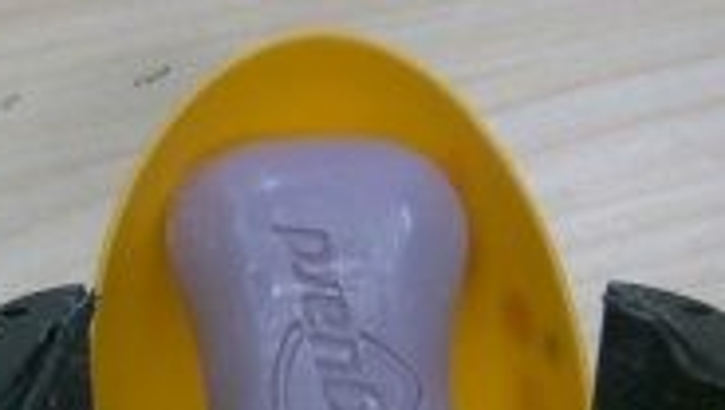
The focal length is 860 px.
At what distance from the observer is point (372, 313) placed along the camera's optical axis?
130 millimetres

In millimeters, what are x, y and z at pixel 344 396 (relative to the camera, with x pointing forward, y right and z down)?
(125, -3, 28)

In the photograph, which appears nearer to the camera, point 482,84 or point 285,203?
point 285,203

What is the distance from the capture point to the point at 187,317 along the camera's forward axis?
137 mm

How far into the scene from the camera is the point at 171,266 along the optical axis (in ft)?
0.449

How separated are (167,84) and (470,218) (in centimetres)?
8.4

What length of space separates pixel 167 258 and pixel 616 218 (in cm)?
11.1

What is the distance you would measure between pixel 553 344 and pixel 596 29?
0.333ft

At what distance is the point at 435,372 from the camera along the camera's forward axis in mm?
132

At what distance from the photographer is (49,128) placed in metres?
0.189

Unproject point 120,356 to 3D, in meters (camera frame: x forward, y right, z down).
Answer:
(0.128, -0.038, 0.023)

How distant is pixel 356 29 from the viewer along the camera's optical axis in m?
0.208

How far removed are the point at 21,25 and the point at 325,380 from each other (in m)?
0.123

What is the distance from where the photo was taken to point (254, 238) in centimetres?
13.2

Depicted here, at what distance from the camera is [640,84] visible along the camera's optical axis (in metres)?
0.215

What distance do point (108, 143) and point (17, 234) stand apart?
2.9 centimetres

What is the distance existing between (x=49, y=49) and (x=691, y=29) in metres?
0.155

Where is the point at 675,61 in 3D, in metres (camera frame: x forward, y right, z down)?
(0.218, 0.075, -0.034)

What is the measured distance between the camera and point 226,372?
0.418 feet
